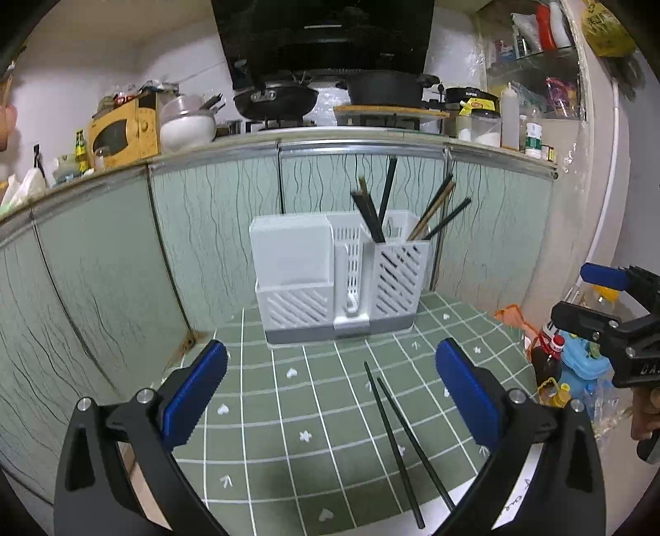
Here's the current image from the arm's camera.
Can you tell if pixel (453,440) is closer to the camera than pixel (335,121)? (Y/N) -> Y
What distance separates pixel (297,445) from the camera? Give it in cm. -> 23.5
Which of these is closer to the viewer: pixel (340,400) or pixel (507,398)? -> pixel (507,398)
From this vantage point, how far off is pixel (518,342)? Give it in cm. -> 34.4
